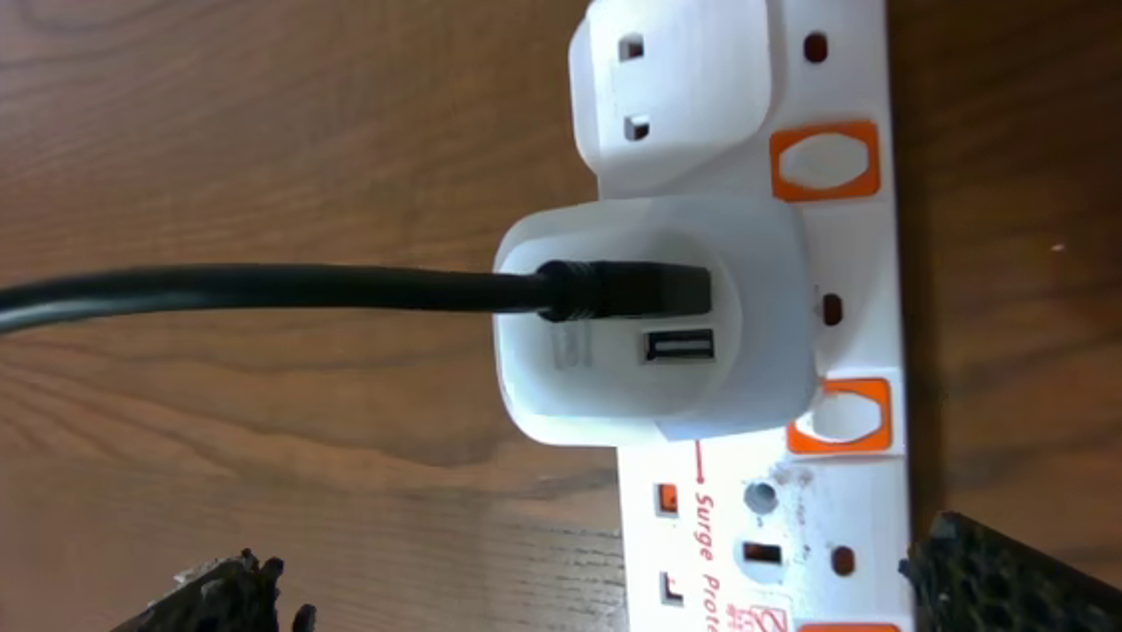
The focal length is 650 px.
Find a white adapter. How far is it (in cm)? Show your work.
Location: (614, 381)
Endpoints: (494, 333), (812, 306)
Apparent size = √((812 - 494)² + (333 - 306)²) = 319 px
Physical size ≈ 6.5 cm
Distance = focal length × physical size / apparent size = 650 × 6.5 / 319 = 13.2 cm
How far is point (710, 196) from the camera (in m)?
0.124
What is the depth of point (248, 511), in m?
0.282
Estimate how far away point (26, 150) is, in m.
0.353
